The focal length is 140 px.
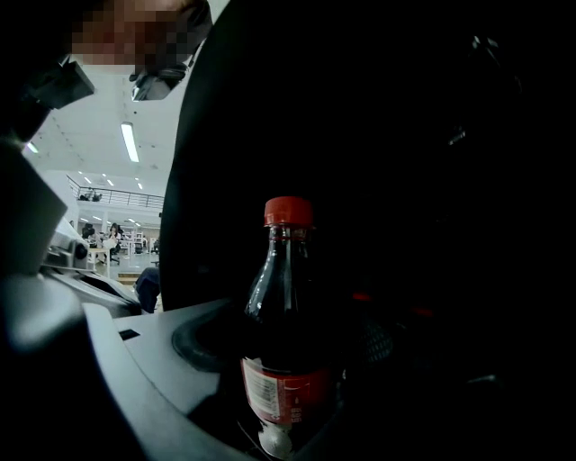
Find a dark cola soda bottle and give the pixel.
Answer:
(286,332)

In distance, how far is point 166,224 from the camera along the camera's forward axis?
15.4 centimetres
